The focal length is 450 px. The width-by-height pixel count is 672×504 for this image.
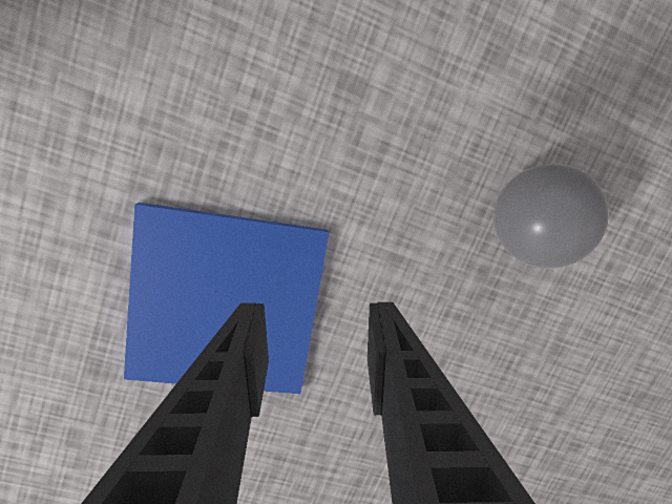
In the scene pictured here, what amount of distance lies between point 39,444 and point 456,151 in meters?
0.23

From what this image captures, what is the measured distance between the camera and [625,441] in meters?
0.25

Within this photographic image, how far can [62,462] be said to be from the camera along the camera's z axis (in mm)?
214

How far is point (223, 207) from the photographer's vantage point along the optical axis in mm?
191

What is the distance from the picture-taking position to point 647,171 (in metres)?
0.21

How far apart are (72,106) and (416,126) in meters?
0.14

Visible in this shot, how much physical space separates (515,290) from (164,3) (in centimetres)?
19.3

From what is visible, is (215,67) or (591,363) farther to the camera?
(591,363)

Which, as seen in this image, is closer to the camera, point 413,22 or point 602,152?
point 413,22

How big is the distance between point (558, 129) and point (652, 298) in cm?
10.4

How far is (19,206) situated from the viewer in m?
0.18

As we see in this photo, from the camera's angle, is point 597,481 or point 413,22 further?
point 597,481

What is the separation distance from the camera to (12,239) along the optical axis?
0.603 ft

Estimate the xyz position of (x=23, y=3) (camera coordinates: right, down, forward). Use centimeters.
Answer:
(-11.2, -8.9, 16.2)

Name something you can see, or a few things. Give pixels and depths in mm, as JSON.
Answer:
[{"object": "tile", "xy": [210, 281], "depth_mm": 193}, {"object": "ball", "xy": [550, 215], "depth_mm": 167}]

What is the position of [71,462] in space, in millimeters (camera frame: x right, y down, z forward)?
(-125, 100, 214)

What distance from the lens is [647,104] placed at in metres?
0.20

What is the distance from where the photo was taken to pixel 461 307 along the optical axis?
8.57 inches
